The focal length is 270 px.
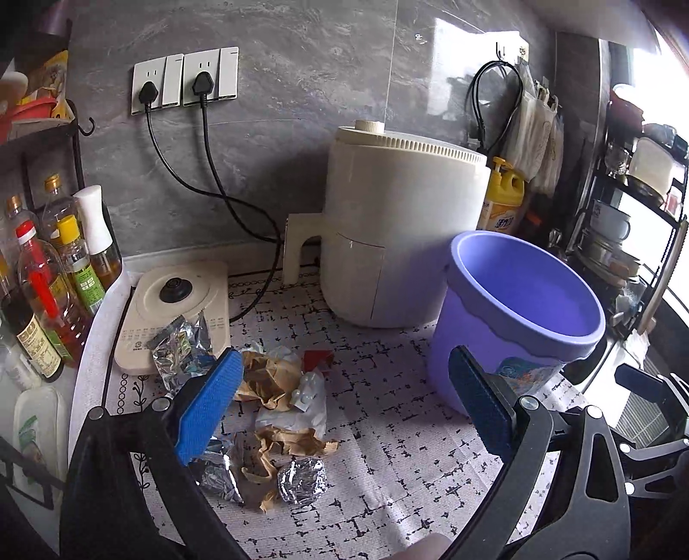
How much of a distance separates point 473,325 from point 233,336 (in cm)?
29.5

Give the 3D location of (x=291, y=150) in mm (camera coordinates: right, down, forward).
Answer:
(-86, -206, 398)

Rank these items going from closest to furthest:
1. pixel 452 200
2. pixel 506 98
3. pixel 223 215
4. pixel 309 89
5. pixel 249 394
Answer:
pixel 249 394 < pixel 452 200 < pixel 309 89 < pixel 223 215 < pixel 506 98

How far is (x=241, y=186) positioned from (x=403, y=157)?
0.928 feet

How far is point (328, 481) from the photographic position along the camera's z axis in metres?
0.195

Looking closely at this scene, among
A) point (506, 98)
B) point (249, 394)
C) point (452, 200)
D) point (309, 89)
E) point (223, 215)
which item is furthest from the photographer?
point (506, 98)

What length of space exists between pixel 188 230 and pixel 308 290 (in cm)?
23.8

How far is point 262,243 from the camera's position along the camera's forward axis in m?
0.455

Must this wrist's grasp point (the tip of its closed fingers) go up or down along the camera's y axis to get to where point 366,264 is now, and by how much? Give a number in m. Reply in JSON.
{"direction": "up", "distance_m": 0.049}

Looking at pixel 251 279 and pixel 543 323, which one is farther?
pixel 251 279

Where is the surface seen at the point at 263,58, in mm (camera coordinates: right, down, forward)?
(-122, -332, 289)

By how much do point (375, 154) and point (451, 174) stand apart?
3.24 inches

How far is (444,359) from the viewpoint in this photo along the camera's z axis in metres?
0.261

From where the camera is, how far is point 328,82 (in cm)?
34.8

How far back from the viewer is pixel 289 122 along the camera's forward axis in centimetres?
36.9

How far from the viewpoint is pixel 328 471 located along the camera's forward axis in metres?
0.204

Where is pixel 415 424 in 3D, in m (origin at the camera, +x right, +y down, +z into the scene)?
(0.079, 0.164, 0.253)

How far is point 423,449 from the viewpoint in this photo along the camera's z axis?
22.6 centimetres

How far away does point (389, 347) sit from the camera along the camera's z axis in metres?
0.347

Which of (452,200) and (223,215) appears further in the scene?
(223,215)

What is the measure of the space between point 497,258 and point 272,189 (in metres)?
0.364

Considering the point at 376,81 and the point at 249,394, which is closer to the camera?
the point at 249,394

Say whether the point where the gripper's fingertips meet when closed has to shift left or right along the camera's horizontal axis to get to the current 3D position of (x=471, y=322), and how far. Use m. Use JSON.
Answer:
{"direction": "right", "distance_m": 0.111}

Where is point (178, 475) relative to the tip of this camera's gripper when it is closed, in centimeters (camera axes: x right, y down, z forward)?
(-3.9, 1.2, -9.1)

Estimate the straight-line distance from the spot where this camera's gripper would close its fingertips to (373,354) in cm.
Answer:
22.0

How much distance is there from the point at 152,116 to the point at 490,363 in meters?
0.539

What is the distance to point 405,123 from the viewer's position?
1.418ft
